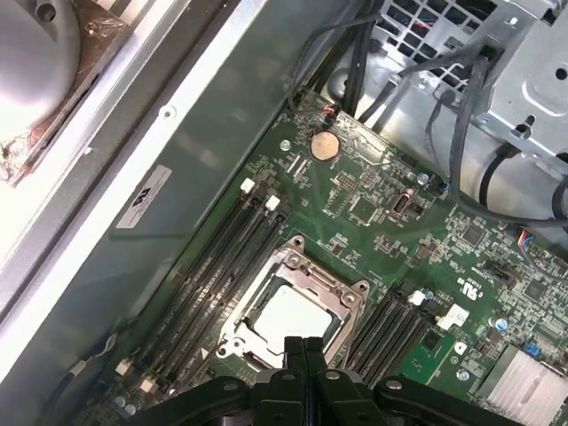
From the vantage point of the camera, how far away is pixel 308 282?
242 millimetres

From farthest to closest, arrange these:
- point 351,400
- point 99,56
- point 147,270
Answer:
1. point 99,56
2. point 147,270
3. point 351,400

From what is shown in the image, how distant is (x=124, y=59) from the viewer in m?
0.283

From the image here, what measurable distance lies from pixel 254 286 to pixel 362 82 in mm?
170

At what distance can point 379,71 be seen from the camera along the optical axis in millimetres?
272

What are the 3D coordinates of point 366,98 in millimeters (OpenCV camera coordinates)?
(65, -91, 270)

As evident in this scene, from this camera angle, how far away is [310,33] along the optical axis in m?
0.206

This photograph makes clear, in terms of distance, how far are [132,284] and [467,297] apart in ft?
0.732

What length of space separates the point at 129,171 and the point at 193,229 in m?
0.145

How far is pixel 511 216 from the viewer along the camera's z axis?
0.240 m

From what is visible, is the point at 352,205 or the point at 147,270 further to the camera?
the point at 352,205

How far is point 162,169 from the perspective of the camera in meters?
0.141

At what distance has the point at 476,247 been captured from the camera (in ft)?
0.815

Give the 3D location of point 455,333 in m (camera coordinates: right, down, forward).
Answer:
(0.123, 0.082, 0.247)

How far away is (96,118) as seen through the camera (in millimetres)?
282

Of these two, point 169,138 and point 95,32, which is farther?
point 95,32

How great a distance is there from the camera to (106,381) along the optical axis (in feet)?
0.814

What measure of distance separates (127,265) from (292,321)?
4.58 inches

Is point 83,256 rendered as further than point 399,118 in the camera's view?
No

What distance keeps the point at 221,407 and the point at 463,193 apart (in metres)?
0.219

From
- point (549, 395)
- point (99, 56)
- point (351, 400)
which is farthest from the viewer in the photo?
point (99, 56)

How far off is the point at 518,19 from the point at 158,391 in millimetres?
303

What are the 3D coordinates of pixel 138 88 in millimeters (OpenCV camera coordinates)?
(-42, -38, 102)
